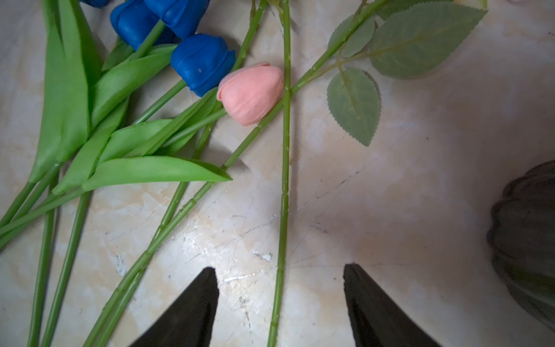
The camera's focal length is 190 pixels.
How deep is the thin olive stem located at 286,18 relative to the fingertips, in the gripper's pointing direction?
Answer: 11.0 centimeters
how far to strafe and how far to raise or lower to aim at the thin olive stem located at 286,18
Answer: right by 0.3 centimeters; up by 11.7 centimeters
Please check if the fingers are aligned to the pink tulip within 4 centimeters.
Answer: no
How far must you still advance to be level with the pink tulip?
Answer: 6.9 centimeters
